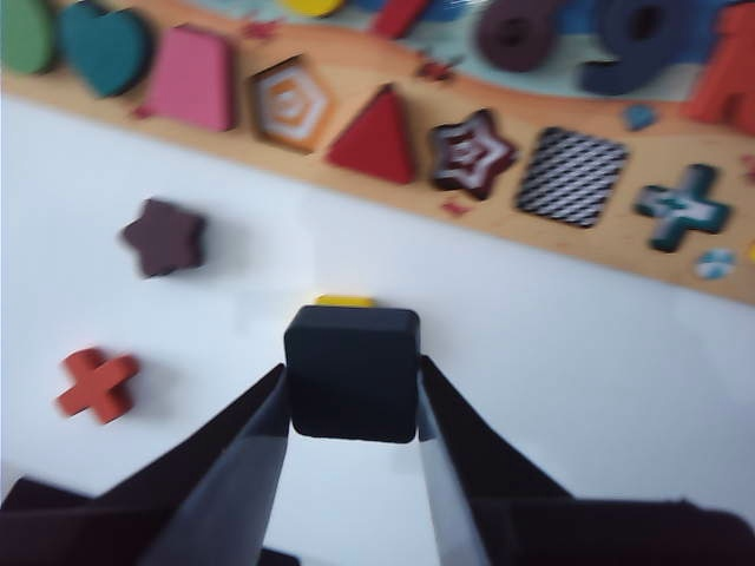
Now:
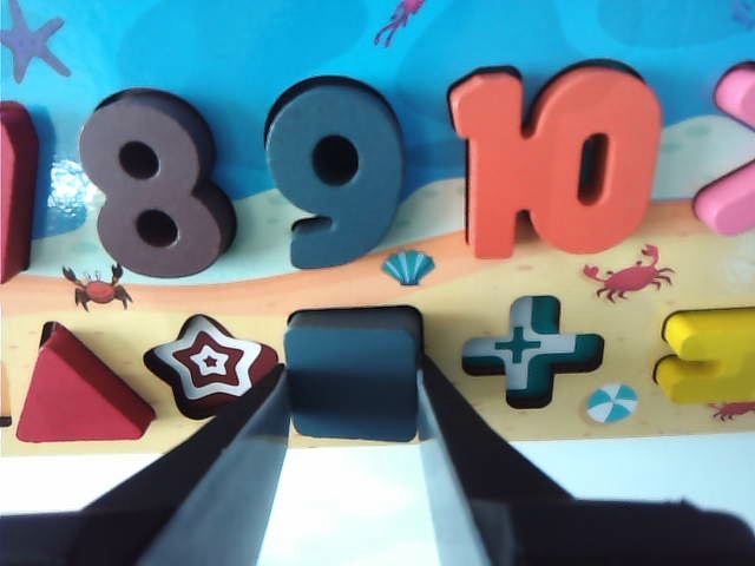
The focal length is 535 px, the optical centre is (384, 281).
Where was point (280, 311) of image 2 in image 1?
[539, 123]
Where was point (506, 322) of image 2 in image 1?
[677, 180]
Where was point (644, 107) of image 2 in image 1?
out of view
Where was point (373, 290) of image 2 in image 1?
[604, 127]
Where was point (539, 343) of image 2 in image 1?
[685, 207]
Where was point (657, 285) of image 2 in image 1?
out of view
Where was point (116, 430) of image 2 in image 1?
[395, 173]
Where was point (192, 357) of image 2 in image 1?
[454, 145]
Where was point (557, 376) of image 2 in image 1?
[688, 233]
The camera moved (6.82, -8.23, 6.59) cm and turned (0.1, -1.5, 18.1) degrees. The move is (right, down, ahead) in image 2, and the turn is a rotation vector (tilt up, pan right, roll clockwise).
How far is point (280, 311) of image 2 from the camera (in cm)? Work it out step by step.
Same point in image 1: (539, 123)
Lens distortion: small
With the camera's turn undone = (539, 123) rotated by (-0.1, 1.5, -18.1) degrees = (497, 80)
Parallax in y = 80 - 311 = -231 px
Pixels from centre = 80 - 281 = -201 px
Depth = (focal length · move down - pixels from centre · move ahead) / parallax = (535 · (-8.23) - (-201) · 6.59) / (-231) = (-4403.05 - (-1324.59)) / (-231) = -3078.46 / (-231) = 13.3 cm
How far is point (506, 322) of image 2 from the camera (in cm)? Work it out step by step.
Same point in image 1: (677, 180)
Lens distortion: small
With the camera's turn undone = (677, 180) rotated by (-0.1, 1.5, -18.1) degrees = (648, 90)
Parallax in y = 90 - 322 = -232 px
Pixels from centre = 90 - 281 = -191 px
Depth = (focal length · move down - pixels from centre · move ahead) / parallax = (535 · (-8.23) - (-191) · 6.59) / (-232) = (-4403.05 - (-1258.69)) / (-232) = -3144.36 / (-232) = 13.6 cm
